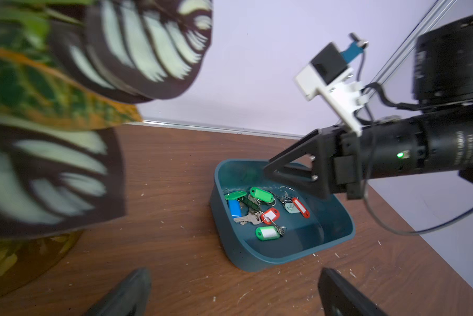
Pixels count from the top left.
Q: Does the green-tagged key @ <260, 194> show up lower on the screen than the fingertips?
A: no
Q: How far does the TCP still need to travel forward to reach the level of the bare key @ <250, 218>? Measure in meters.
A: 0.181
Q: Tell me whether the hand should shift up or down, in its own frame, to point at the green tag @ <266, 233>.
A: down
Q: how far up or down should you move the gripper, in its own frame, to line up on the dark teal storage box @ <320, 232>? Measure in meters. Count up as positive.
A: -0.176
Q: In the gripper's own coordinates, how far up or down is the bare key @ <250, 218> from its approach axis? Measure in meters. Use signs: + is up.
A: -0.125
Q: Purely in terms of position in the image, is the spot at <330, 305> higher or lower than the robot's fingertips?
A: lower
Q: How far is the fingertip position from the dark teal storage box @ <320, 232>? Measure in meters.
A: 0.324
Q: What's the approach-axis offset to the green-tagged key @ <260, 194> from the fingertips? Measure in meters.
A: 0.232
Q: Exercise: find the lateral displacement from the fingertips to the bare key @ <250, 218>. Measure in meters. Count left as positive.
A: -0.035
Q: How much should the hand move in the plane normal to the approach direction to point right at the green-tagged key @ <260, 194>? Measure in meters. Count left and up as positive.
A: [-0.060, -0.112]
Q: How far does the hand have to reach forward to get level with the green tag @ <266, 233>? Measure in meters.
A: 0.163
